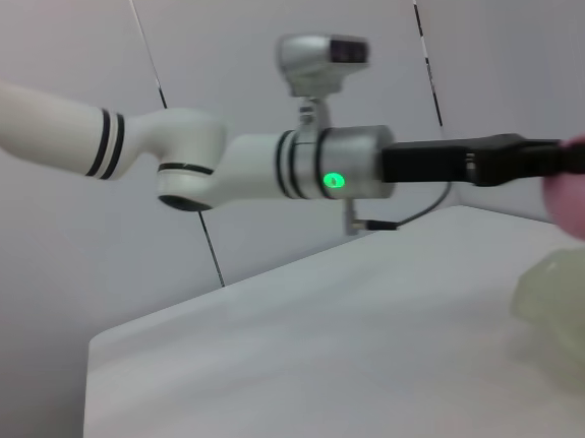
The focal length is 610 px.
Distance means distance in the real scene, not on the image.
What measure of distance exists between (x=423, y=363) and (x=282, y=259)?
0.437m

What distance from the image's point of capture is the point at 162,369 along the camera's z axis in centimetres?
67.9

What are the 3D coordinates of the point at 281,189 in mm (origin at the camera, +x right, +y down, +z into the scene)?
(-10, -26, 534)

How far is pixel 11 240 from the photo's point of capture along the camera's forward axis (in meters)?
0.835

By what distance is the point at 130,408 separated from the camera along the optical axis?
61.0cm

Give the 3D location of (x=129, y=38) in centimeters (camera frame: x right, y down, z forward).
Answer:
(-21.9, -24.3, 83.1)

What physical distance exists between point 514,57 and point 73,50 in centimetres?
56.4

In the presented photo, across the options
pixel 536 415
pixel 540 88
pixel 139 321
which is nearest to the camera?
pixel 536 415

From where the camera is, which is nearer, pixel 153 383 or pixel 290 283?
pixel 153 383

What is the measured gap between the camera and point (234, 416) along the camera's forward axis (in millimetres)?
539

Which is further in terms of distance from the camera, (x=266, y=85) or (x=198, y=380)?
(x=266, y=85)

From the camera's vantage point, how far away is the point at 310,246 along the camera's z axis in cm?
96.1

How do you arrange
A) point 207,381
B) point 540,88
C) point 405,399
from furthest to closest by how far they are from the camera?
point 540,88, point 207,381, point 405,399

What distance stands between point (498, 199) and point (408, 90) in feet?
0.705

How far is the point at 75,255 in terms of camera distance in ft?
2.828

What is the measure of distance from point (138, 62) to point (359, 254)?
0.408 meters

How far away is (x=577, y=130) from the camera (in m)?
0.712

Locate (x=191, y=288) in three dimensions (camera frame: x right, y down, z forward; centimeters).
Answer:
(-15.0, 10.3, 91.7)

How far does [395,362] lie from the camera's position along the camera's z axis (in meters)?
0.554

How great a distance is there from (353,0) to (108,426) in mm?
661

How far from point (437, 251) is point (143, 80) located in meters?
0.459

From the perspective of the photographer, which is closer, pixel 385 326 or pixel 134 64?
pixel 385 326

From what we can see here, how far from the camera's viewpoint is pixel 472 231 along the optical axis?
2.815 ft
